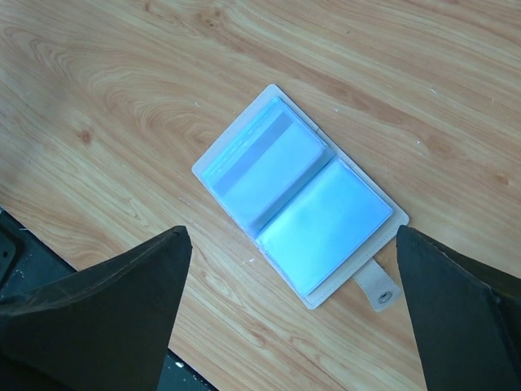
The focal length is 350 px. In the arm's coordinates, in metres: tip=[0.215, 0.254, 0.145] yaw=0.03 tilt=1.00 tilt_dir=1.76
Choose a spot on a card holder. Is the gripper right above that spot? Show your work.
Card holder: at (318, 217)
Where the gripper would land: (328, 233)
Error right in the image ~ -0.008 m
Error up in the image ~ 0.011 m
Image right, in the arm's axes = (cos(yaw), sin(yaw)) = (cos(0.03), sin(0.03)) = (1.000, 0.030)
Image up, in the arm's axes = (-sin(yaw), cos(yaw)) = (-0.030, 1.000)
Move = error right * image right + error up * image up = -0.008 * (1.000, 0.030) + 0.011 * (-0.030, 1.000) = (-0.008, 0.011) m
New position = tip + move = (0.215, 0.254) + (-0.008, 0.011) = (0.207, 0.265) m
Length of the move = sqrt((-0.008)**2 + 0.011**2) = 0.014 m
Lined up (within 0.02 m)? 0.014 < 0.02, so yes
